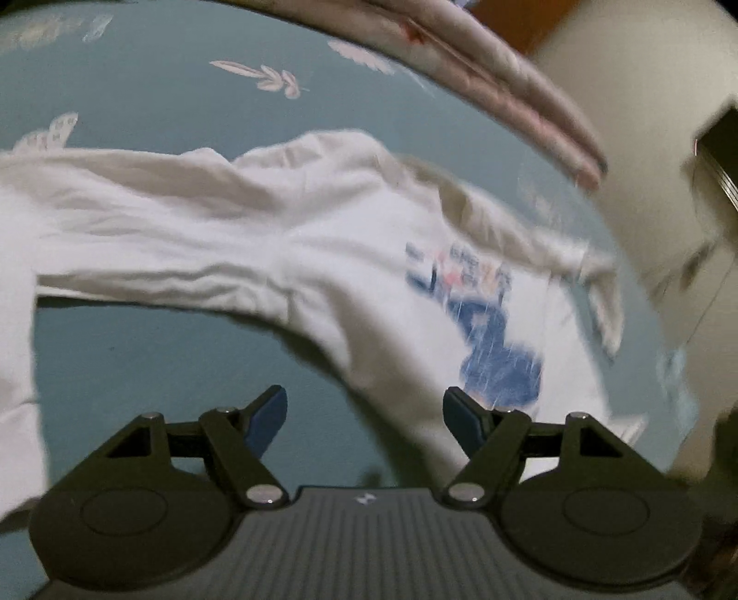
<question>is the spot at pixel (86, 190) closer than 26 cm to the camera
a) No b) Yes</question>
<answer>b) Yes</answer>
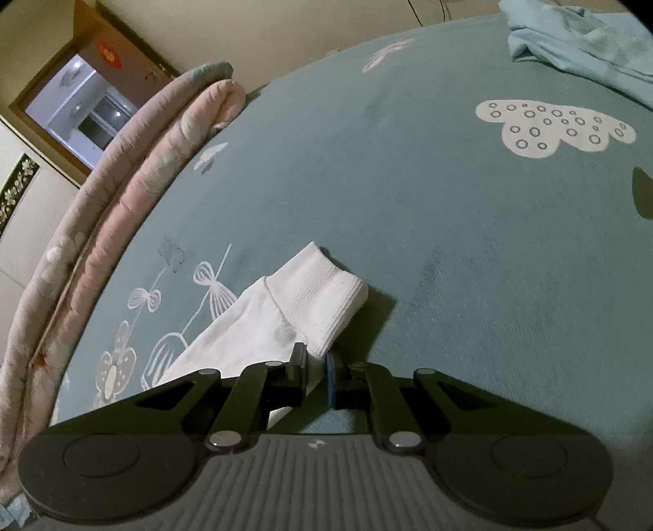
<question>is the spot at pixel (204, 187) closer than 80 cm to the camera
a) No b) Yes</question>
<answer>b) Yes</answer>
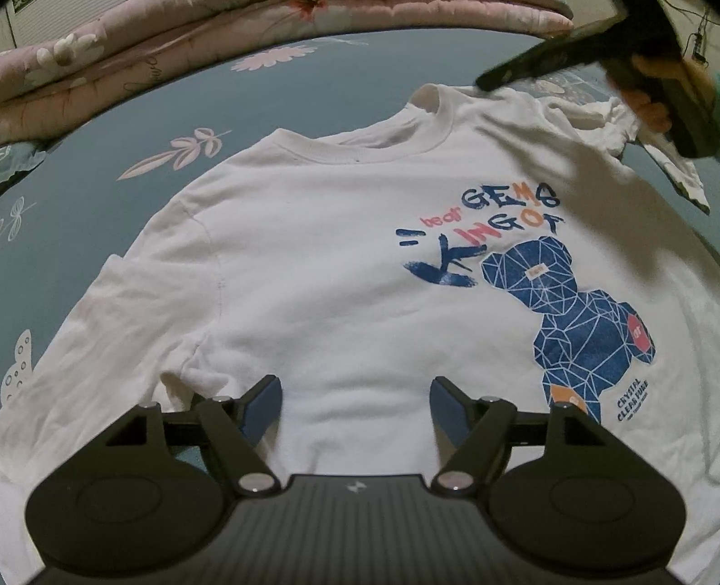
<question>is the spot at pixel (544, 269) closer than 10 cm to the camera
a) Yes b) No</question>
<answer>b) No</answer>
